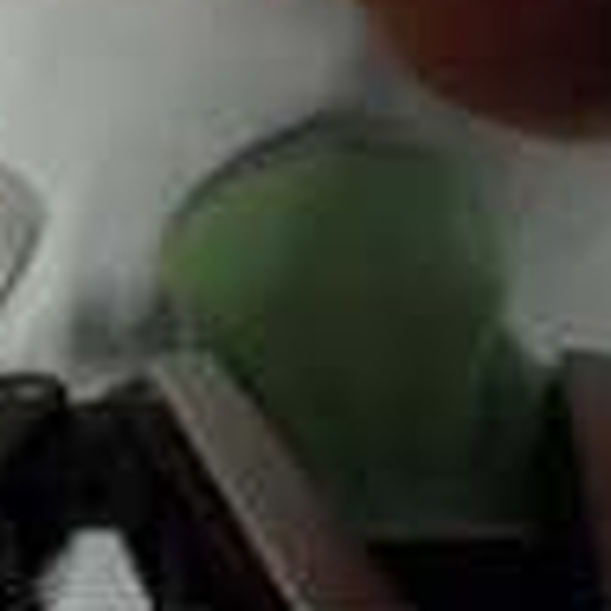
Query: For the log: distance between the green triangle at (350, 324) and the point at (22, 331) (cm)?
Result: ~7.5 cm.
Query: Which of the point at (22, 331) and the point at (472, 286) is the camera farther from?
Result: The point at (22, 331).
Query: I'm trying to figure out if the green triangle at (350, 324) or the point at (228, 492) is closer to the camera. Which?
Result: The point at (228, 492).
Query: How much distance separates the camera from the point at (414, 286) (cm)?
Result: ~12.5 cm.
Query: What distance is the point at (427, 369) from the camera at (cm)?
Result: ~12.0 cm.
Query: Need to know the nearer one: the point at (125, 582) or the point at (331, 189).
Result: The point at (331, 189).
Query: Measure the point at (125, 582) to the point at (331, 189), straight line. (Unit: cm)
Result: ~10.7 cm.
